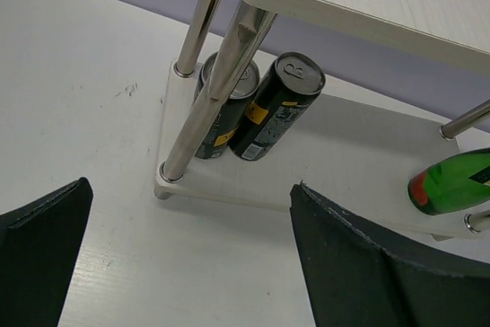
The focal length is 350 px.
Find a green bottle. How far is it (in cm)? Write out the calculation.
Pixel: (457, 184)
Opposite edges: (446, 159), (459, 209)
Span in the image = √((459 − 446)² + (209 − 159)²) = 52 px
Actual span ≈ 6.9 cm
Depth = focal length × actual span / span in the image = 350 × 6.9 / 52 = 46.4 cm
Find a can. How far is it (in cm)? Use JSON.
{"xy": [293, 83], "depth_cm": 33.9}
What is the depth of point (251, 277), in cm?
45.9
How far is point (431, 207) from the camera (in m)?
0.484
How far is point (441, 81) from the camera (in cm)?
64.2
